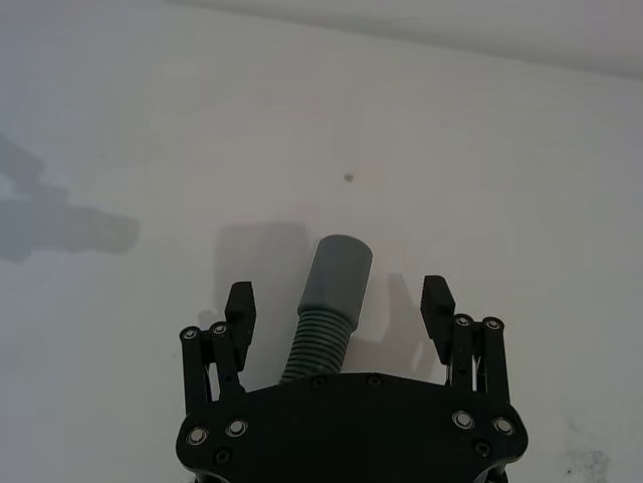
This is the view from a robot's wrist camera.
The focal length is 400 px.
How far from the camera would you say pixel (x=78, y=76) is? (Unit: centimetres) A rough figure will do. 29 centimetres
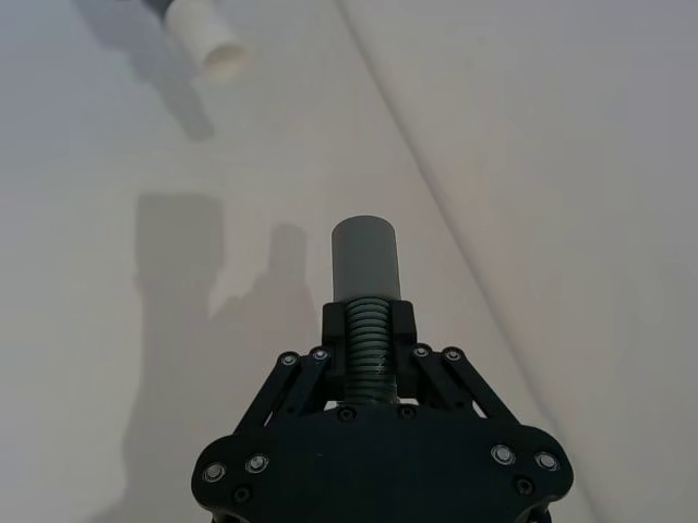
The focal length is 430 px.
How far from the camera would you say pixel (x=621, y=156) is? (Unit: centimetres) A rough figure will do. 33 centimetres
